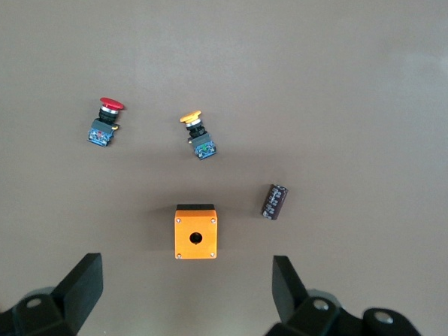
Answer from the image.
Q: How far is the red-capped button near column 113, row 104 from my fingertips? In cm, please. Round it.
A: 38cm from the fingertips.
